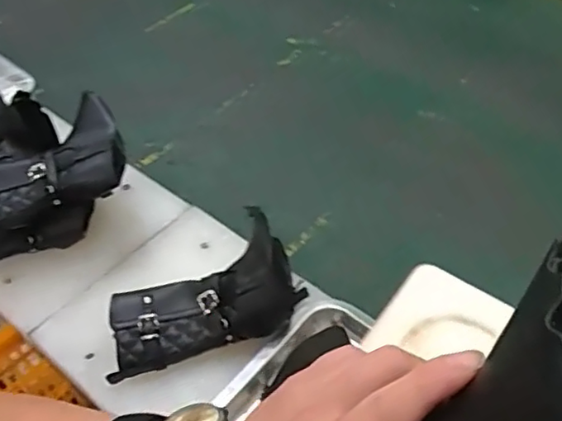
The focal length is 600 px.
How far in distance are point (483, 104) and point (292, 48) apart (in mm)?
358

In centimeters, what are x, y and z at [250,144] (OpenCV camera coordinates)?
(-4.7, -10.2, 92.0)

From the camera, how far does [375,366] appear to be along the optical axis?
24.3 cm

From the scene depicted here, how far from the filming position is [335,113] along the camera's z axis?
3.110 ft

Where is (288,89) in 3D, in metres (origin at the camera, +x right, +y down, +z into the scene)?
(0.011, -0.194, 0.964)

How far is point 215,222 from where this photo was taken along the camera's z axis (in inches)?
29.31

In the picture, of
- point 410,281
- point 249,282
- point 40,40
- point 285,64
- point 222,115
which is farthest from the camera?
point 40,40

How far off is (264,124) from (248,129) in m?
0.03

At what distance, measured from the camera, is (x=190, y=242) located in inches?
28.51

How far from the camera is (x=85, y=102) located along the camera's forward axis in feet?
2.29

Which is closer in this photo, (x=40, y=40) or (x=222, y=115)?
(x=222, y=115)

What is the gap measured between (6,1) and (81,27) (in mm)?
162

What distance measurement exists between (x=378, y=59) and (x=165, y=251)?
615 mm

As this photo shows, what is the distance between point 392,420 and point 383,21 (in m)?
1.05

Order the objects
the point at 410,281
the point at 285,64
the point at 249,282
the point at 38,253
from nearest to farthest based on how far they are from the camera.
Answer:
the point at 410,281 → the point at 249,282 → the point at 38,253 → the point at 285,64

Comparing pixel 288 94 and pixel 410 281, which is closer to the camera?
pixel 410 281

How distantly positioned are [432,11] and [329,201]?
48.1 cm

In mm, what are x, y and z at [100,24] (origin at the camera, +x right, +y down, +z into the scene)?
(-369, -381, 1231)

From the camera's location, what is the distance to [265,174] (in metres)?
0.92

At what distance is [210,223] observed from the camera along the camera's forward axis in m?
0.74

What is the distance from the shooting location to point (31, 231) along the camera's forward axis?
676 millimetres

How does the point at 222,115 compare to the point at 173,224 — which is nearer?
the point at 173,224

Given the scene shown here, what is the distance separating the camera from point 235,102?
0.96 metres
